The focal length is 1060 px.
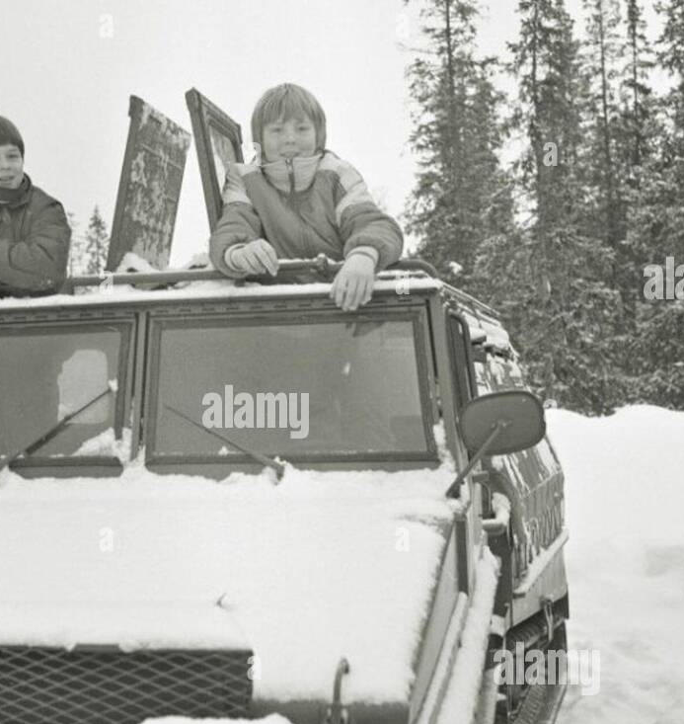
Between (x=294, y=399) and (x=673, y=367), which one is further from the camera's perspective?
(x=673, y=367)

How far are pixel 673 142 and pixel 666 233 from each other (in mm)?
4246

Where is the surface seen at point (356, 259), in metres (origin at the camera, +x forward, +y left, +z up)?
(3.72, -0.05, 0.35)

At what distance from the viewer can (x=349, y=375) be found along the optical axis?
144 inches

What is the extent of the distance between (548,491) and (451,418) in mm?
3321

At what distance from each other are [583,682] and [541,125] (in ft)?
82.1

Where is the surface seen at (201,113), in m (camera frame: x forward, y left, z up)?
(5.09, 0.66, 1.17)

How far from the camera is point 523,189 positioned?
2962 cm

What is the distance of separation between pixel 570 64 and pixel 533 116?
5.88ft

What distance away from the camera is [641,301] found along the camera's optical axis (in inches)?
1317

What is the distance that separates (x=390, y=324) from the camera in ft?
12.2

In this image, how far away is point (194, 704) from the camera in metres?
2.00

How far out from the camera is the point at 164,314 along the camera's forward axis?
12.3 feet

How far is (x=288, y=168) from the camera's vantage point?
4.43 metres

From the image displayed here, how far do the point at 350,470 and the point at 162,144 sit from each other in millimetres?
2450

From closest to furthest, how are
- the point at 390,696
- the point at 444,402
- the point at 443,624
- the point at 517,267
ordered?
the point at 390,696 < the point at 443,624 < the point at 444,402 < the point at 517,267

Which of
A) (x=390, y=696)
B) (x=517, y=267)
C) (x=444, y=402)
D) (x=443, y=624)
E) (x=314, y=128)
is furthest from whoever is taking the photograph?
(x=517, y=267)

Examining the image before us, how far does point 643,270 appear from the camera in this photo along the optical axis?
111ft

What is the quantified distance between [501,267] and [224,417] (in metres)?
25.5

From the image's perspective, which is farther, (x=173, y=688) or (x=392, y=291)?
(x=392, y=291)

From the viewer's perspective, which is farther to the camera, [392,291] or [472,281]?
[472,281]

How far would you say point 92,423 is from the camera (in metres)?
3.59

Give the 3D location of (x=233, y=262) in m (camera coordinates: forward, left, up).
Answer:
(3.79, 0.39, 0.35)
